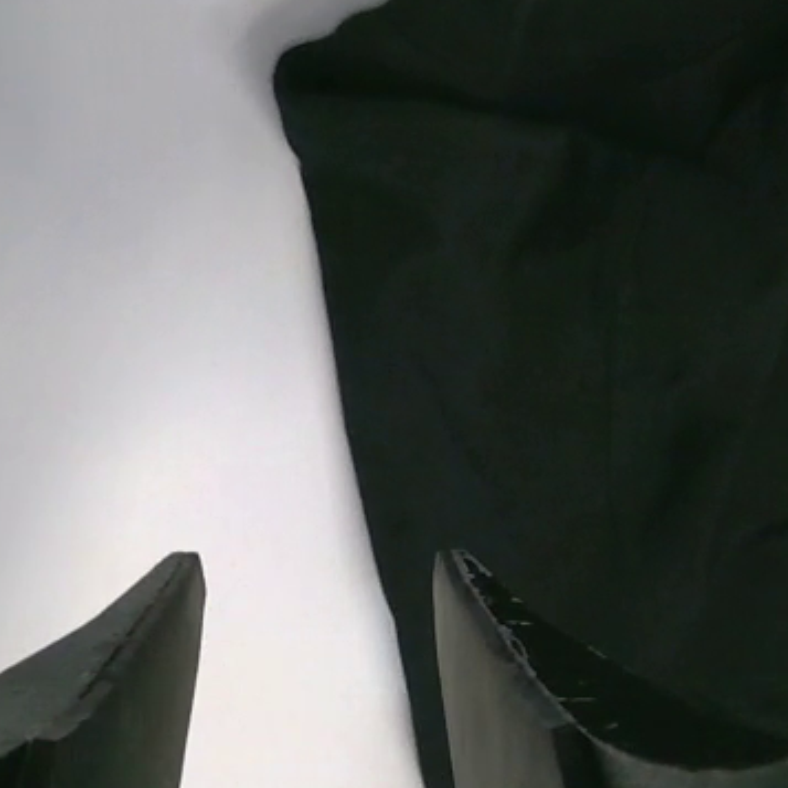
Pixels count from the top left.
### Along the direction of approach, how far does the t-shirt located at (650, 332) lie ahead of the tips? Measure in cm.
10.4 cm

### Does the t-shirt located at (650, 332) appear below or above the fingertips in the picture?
above

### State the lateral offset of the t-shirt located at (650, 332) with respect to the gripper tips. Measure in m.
right: 0.097 m

